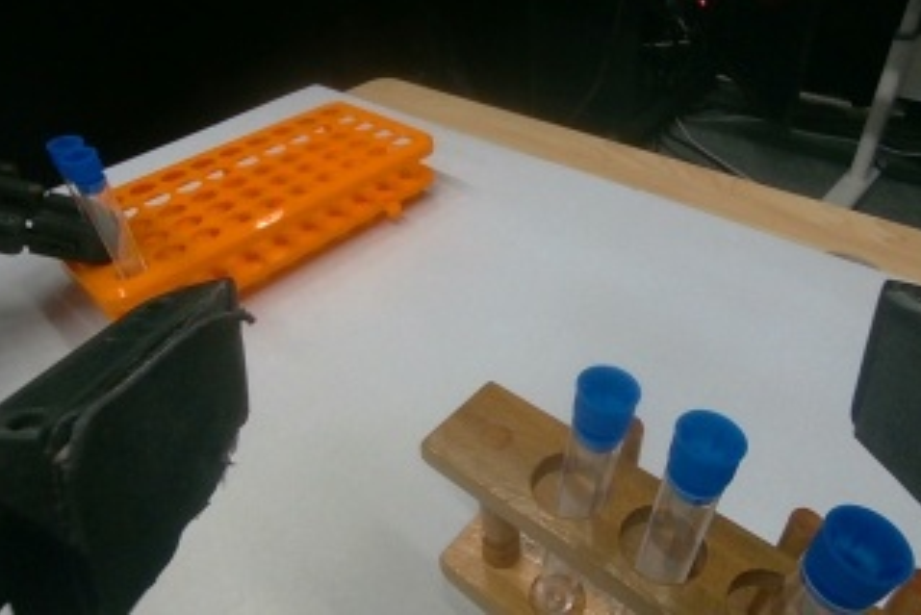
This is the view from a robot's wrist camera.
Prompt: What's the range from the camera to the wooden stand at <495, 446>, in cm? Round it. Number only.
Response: 20

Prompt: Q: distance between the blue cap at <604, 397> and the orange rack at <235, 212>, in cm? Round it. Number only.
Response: 31

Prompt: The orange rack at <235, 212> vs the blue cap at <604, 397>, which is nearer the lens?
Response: blue cap

